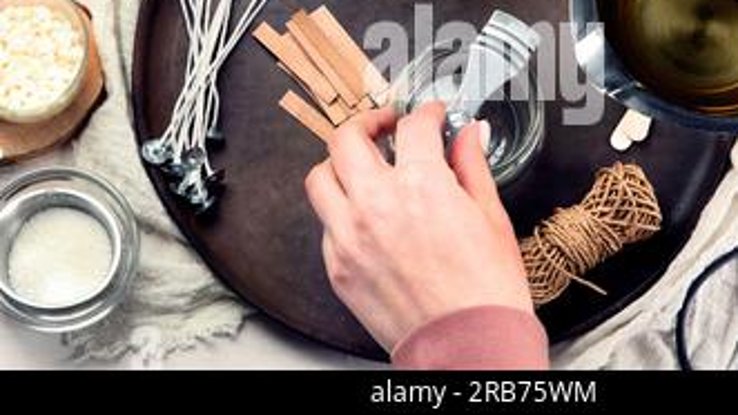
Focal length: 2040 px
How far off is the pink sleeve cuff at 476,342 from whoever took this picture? ~37.6 in
